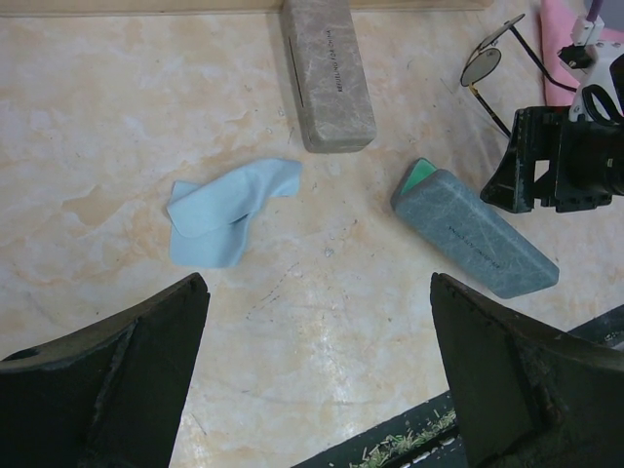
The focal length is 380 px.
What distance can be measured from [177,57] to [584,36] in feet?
1.186

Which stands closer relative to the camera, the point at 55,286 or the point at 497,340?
the point at 497,340

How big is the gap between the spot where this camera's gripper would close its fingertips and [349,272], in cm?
22.1

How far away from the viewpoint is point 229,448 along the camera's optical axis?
0.969ft

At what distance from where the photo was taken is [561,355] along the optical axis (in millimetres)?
72

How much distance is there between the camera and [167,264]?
1.007ft

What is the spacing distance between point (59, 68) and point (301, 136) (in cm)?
21.1

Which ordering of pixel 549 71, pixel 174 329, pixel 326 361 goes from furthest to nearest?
pixel 549 71 → pixel 326 361 → pixel 174 329

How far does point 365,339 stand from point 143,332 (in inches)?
11.28

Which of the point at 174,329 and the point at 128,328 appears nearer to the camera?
the point at 128,328

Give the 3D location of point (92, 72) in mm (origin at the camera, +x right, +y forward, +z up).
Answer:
(-189, 317, 136)

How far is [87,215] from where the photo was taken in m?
0.293

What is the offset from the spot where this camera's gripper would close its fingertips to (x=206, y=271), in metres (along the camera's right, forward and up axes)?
(-0.093, 0.168, -0.012)

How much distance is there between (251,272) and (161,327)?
8.85 inches

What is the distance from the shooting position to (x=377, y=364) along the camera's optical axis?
0.358m

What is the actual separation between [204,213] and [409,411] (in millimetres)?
265

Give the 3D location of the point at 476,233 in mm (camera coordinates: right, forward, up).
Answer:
(146, 349, 1)

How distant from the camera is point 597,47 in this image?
1.067ft

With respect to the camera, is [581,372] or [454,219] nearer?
[581,372]

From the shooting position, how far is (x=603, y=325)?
486 millimetres

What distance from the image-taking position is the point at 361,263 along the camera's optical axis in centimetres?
37.3

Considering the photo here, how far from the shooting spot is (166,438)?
0.361 ft

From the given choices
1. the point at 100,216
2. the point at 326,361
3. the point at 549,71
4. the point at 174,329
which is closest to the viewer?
the point at 174,329

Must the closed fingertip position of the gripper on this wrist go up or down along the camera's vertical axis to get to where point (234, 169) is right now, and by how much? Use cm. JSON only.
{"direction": "up", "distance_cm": 7.8}

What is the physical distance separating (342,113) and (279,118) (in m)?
0.063

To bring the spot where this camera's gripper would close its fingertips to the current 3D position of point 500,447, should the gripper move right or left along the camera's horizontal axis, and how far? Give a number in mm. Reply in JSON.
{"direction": "right", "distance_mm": 44}

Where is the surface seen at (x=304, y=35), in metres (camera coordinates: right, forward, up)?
(-0.012, 0.363, 0.191)
